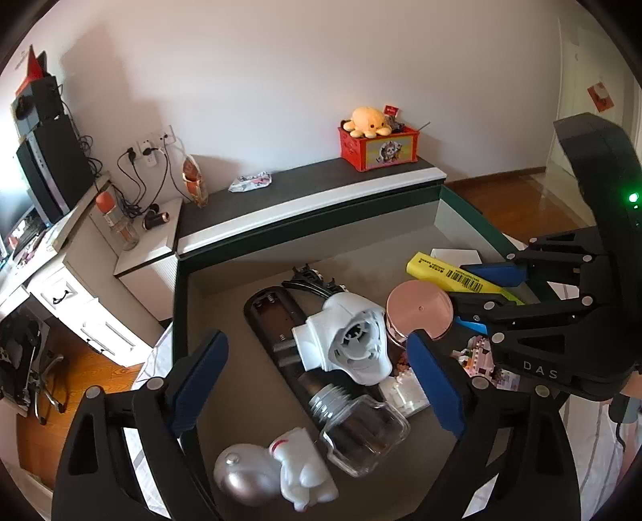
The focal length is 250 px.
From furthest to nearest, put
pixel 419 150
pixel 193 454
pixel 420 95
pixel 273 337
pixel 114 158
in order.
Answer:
pixel 419 150
pixel 420 95
pixel 114 158
pixel 273 337
pixel 193 454

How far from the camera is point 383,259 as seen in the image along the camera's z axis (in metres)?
0.243

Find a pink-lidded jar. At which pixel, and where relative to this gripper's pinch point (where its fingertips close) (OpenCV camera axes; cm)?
(419, 307), offset (6.6, -0.8, 1.3)

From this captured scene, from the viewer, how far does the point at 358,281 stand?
0.748 feet

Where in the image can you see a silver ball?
(248, 475)

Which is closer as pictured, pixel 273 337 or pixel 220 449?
pixel 220 449

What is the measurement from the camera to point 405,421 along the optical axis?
11.8 centimetres

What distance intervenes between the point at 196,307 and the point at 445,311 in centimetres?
19.5

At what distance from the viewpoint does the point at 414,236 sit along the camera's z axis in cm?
25.9

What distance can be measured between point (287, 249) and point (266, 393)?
4.97 inches

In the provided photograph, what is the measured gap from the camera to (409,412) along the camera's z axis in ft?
0.404

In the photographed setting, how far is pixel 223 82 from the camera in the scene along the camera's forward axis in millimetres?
752

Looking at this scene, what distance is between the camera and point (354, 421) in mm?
117

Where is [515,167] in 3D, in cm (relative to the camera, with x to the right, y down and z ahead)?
(190.9, -92.1, 163.8)

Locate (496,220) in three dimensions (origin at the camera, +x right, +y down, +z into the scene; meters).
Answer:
(1.231, -0.295, 1.333)

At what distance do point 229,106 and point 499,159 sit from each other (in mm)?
2038

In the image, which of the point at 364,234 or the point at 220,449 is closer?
the point at 220,449

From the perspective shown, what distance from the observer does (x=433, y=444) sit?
0.398ft

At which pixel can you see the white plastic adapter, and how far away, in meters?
[349,341], 0.152 meters

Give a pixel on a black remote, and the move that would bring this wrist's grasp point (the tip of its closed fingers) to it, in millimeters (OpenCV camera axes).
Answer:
(277, 317), offset (-30, 8, 63)

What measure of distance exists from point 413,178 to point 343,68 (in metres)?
0.601

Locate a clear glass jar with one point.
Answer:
(361,429)
